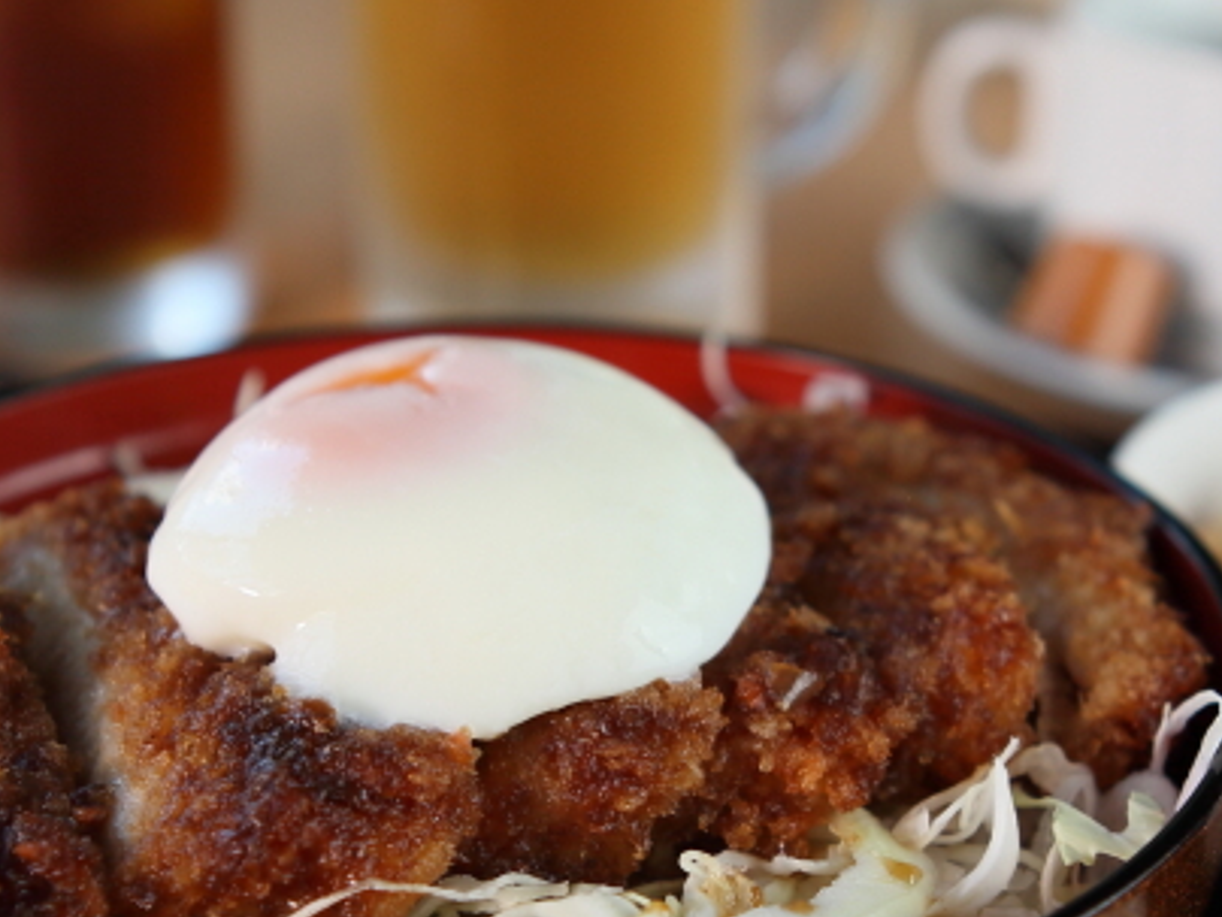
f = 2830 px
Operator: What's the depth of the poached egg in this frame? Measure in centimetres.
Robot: 29.7
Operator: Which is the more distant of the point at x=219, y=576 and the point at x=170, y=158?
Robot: point at x=170, y=158
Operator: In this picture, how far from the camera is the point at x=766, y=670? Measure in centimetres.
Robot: 30.5
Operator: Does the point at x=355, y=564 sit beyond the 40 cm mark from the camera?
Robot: no
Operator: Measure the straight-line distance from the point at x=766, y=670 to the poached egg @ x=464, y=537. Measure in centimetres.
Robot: 3.6
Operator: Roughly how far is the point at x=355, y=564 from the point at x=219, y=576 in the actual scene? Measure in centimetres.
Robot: 1.6
